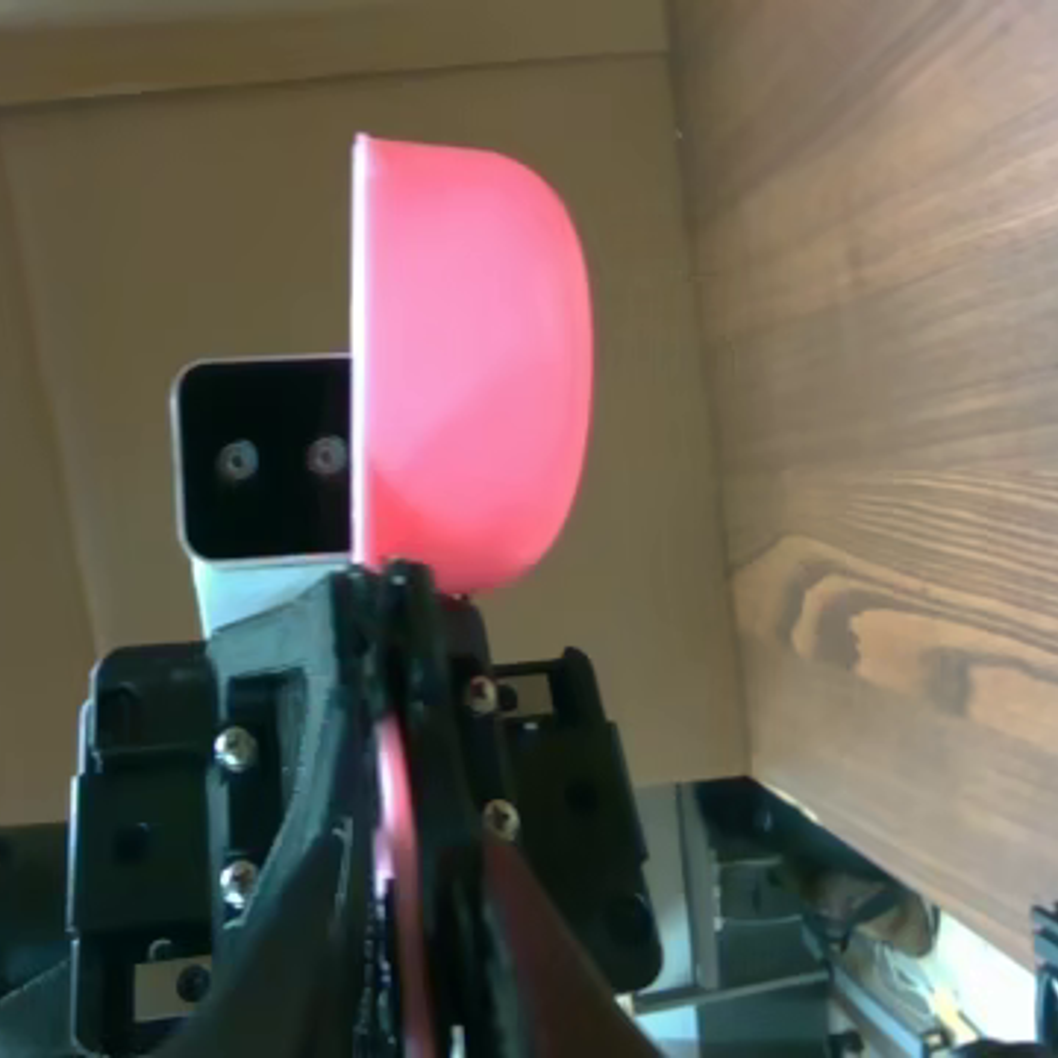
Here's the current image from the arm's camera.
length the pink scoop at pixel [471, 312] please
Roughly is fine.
Approx. 6 centimeters
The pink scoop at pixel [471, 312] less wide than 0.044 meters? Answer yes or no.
Yes
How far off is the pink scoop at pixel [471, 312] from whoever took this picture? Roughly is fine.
Approx. 13 centimeters
